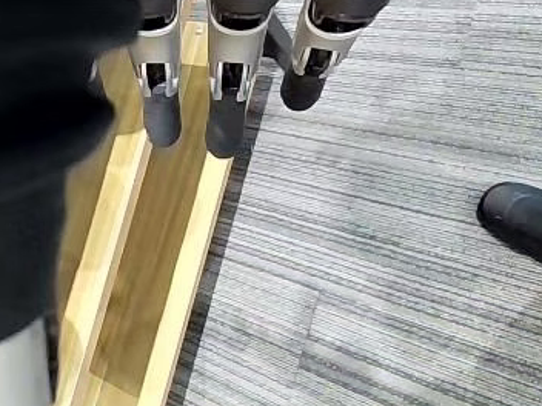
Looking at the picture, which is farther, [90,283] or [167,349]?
[167,349]

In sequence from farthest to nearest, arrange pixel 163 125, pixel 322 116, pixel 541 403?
pixel 322 116, pixel 541 403, pixel 163 125

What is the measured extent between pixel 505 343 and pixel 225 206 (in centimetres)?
35.3

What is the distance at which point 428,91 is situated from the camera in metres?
0.58

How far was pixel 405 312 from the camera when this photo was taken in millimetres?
572

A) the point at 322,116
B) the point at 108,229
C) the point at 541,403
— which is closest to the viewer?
the point at 108,229

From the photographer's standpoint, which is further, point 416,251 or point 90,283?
point 416,251

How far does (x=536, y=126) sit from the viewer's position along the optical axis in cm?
54.4

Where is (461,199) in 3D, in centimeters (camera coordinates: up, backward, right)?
(0.6, -56.2, 20.8)

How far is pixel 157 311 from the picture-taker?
0.56 metres

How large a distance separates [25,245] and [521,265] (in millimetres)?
570

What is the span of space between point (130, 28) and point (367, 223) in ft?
1.81

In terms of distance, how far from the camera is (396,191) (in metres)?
0.58

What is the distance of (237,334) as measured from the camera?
2.080 feet

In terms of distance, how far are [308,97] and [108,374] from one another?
0.52m

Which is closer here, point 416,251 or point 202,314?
point 416,251

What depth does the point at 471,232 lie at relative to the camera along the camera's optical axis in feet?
1.83

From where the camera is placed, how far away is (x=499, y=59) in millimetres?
557

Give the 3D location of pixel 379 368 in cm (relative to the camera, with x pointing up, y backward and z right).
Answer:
(-18.8, -57.7, 12.0)

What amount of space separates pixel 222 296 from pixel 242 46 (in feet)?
1.80

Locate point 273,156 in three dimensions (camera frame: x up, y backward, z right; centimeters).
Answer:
(6.5, -63.6, 0.2)

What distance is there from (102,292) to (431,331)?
0.37 m

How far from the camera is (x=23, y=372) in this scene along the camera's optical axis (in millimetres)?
58
